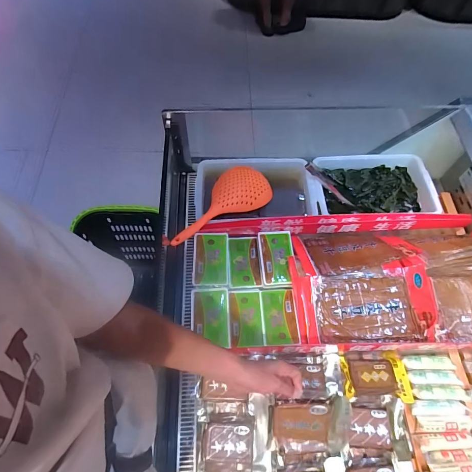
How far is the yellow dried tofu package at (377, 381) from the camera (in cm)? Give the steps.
Edge pixels: (343, 381), (410, 381)
Real size ≈ 15.9 cm
Size in pixels = 410 - 343 = 67 px
Focal length ≈ 320 px
Distance = focal length * real size / size in pixels = 320 * 15.9 / 67 = 75.9 cm
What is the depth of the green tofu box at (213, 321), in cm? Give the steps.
Edge pixels: (221, 288), (221, 346)
Real size ≈ 14.1 cm
Size in pixels = 346 - 288 = 58 px
Distance = focal length * real size / size in pixels = 320 * 14.1 / 58 = 77.8 cm
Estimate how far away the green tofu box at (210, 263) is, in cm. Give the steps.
Edge pixels: (210, 233), (210, 286)
Real size ≈ 13.8 cm
Size in pixels = 286 - 233 = 53 px
Distance = focal length * real size / size in pixels = 320 * 13.8 / 53 = 83.3 cm
